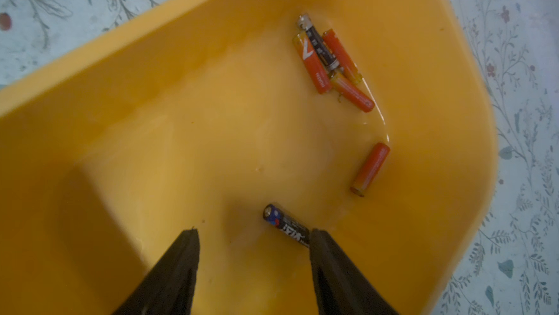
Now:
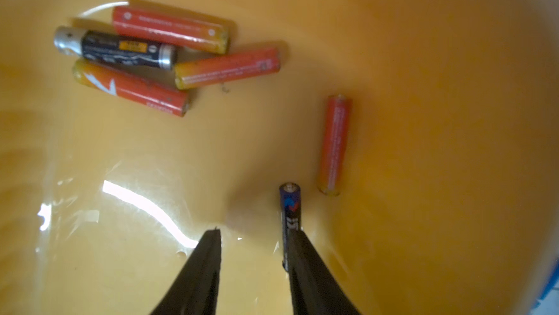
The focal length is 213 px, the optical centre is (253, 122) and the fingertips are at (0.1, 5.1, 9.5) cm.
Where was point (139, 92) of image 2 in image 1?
[317, 66]
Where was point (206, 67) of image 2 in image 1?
[348, 82]
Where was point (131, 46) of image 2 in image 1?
[326, 46]
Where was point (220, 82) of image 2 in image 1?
[342, 94]
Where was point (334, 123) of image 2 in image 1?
[379, 155]
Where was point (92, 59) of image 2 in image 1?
[308, 36]
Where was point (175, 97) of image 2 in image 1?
[326, 82]
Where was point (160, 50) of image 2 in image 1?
[336, 59]
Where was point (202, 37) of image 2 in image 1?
[353, 70]
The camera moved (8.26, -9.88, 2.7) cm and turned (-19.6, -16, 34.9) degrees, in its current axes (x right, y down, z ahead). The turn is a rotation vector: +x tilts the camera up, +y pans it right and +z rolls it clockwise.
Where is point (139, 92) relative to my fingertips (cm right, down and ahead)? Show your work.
Match in image 1: (317, 66)
Lens distortion: small
Without the rotation = (317, 66) rotated by (19.6, 16, -34.9) degrees = (320, -93)
Disparity in y = -93 - 92 = -185 px
Pixels from centre = -93 - 122 = -215 px
Depth = (focal length * move down - pixels from centre * move ahead) / disparity = (213 * (-9.88) - (-215) * 2.7) / (-185) = (-2104.44 - (-580.5)) / (-185) = -1523.94 / (-185) = 8.2 cm
Right of the camera = (x - centre x) * depth / focal length = (139 - 253) * 8.2 / 213 = -4.4 cm
Down from the camera = (y - centre y) * depth / focal length = (92 - 122) * 8.2 / 213 = -1.2 cm
From the fingertips = (right, down, depth) - fingertips = (-4.4, -1.2, 8.2) - (0.1, 5.1, 9.5) = (-4.5, -6.3, -1.3) cm
Between the fingers? no
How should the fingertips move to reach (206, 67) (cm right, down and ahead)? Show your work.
Match in image 1: (348, 82)
Lens distortion: small
Without the rotation = (348, 82) rotated by (19.6, 16, -34.9) degrees = (371, -108)
Disparity in y = -108 - 67 = -175 px
Pixels from centre = -108 - 122 = -230 px
Depth = (focal length * move down - pixels from centre * move ahead) / disparity = (213 * (-9.88) - (-230) * 2.7) / (-175) = (-2104.44 - (-621)) / (-175) = -1483.44 / (-175) = 8.5 cm
Right of the camera: about -1.9 cm
Down from the camera: about -2.0 cm
From the fingertips = (right, down, depth) - fingertips = (-1.9, -2.0, 8.5) - (0.1, 5.1, 9.5) = (-2.0, -7.1, -1.0) cm
Between the fingers? no
